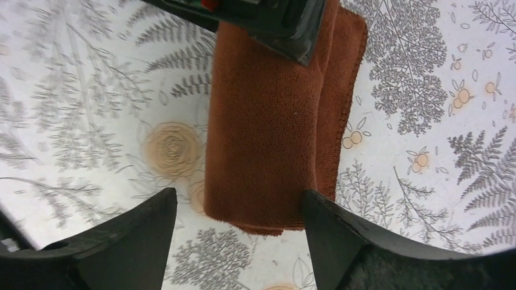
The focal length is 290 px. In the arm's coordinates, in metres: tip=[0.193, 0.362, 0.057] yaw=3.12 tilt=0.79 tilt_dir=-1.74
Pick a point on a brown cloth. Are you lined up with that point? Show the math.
Brown cloth: pixel (281, 102)
Where the gripper would land if it went straight down: (237, 191)
Gap right in the image ≈ 0.022 m
Gap up in the image ≈ 0.047 m
Image right, in the arm's axes = (cos(yaw), sin(yaw)) = (cos(3.12), sin(3.12)) = (-1.000, 0.022)
Image up, in the arm's axes = (-sin(yaw), cos(yaw)) = (-0.022, -1.000)
Move = gap right * image right + gap up * image up = 0.022 * (-1.000, 0.022) + 0.047 * (-0.022, -1.000) = (-0.023, -0.047) m
New position = tip + move = (0.193, 0.362) + (-0.023, -0.047) = (0.170, 0.315) m
Length of the move = sqrt((-0.023)^2 + (-0.047)^2) = 0.052 m
Lined up (within 0.02 m)? 0.052 >= 0.02, so no
